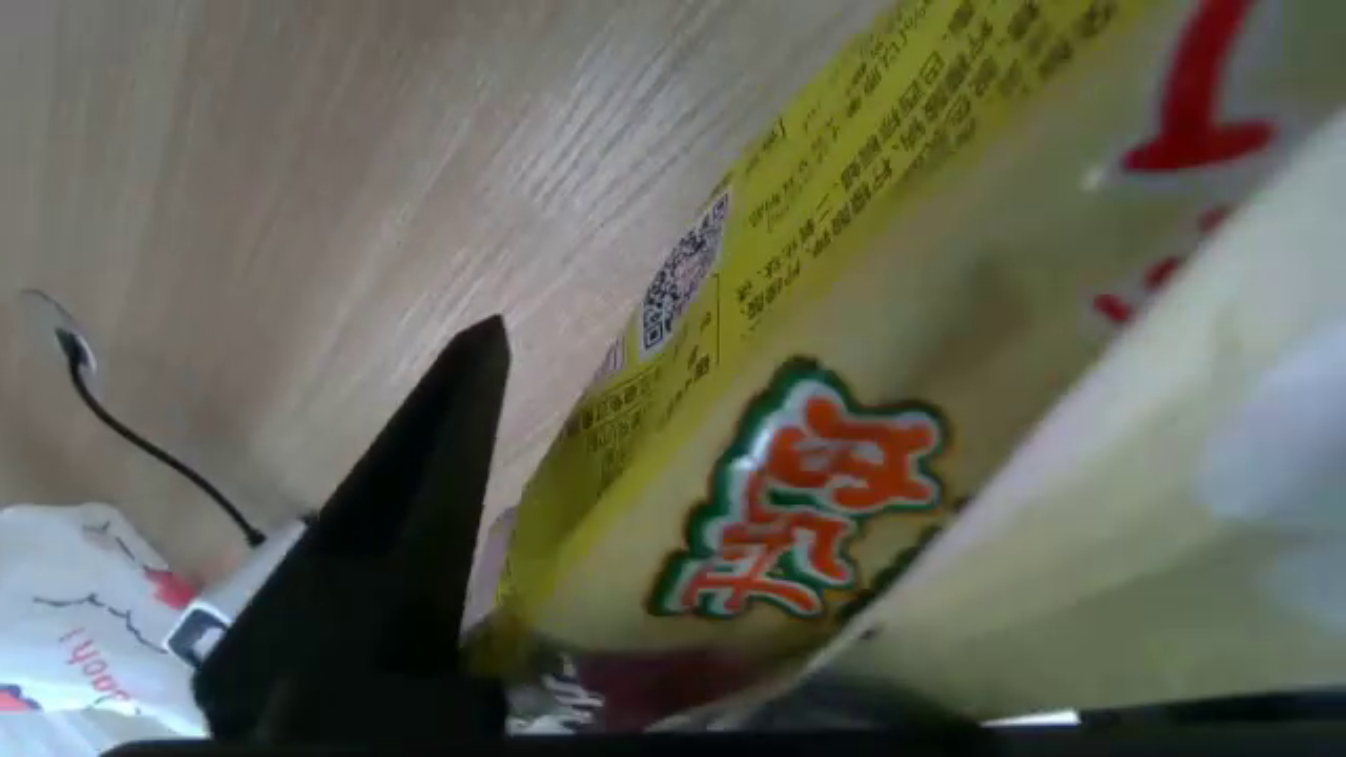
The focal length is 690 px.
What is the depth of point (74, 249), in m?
0.37
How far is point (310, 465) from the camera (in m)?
0.35
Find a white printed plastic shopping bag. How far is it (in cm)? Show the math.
Position in the image: (95, 598)
Endpoints: (102, 505), (102, 709)
Span in pixels = 709 - 505 = 204 px
Real span ≈ 13.6 cm
Depth = focal length × real span / span in pixels = 690 × 13.6 / 204 = 46.0 cm
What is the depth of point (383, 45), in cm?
21.3
